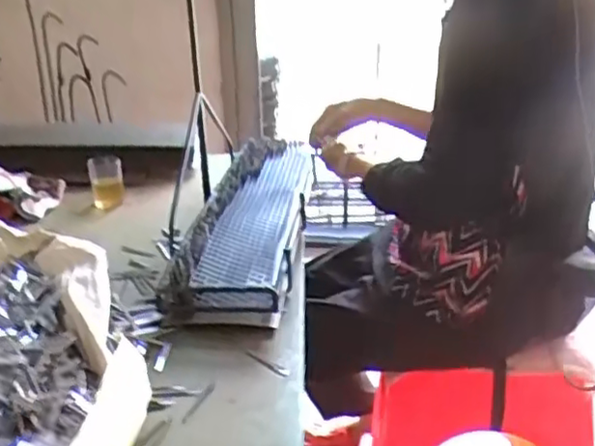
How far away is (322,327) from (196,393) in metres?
0.45

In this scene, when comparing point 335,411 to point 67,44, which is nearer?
point 335,411

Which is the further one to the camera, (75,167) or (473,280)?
(75,167)

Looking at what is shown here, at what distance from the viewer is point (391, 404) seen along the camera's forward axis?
3.358ft

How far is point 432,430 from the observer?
982mm

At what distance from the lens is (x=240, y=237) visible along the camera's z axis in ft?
3.33

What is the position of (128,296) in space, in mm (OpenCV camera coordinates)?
(-230, 101, 917)

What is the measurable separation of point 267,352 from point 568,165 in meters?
0.50

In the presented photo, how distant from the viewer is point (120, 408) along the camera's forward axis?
2.116 ft

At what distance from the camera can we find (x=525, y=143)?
0.81 m

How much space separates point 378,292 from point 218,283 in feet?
0.93

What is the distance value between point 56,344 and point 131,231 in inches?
15.78

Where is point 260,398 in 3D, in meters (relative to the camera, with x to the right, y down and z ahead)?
(-0.039, 0.182, 0.696)

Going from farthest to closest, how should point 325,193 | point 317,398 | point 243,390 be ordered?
point 325,193 > point 317,398 > point 243,390

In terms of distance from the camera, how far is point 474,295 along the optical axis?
2.963 ft

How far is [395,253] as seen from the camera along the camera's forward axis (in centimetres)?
108.0

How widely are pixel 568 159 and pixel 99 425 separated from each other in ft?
2.25

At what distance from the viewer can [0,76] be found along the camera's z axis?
6.815 feet

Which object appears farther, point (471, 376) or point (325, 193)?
point (325, 193)

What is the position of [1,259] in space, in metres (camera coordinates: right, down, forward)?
(-0.449, 0.055, 1.022)

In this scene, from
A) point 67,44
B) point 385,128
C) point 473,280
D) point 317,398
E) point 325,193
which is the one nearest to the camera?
point 473,280

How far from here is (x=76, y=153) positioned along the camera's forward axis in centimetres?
140.4

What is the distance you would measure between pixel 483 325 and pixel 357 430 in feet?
1.90
